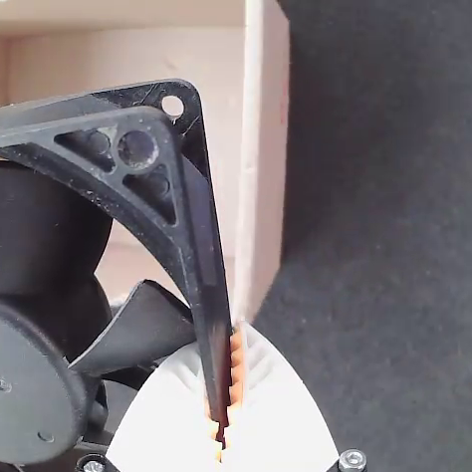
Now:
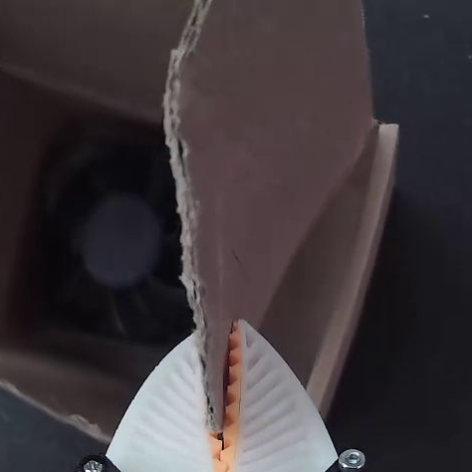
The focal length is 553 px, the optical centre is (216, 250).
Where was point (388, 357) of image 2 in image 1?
[317, 184]
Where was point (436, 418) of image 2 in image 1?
[373, 234]
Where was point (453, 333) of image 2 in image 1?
[373, 155]
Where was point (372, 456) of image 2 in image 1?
[322, 276]
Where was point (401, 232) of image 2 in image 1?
[308, 72]
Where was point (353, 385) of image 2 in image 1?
[290, 213]
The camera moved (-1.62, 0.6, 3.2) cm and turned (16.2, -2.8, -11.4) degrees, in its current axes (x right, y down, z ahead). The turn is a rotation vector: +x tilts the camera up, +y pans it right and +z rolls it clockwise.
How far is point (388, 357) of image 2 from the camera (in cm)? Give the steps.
Same point in image 1: (317, 184)
Lens distortion: too large to triangulate
Depth: about 23.5 cm
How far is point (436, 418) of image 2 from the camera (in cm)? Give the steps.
Same point in image 1: (373, 234)
Lens distortion: too large to triangulate
Depth: about 22.4 cm
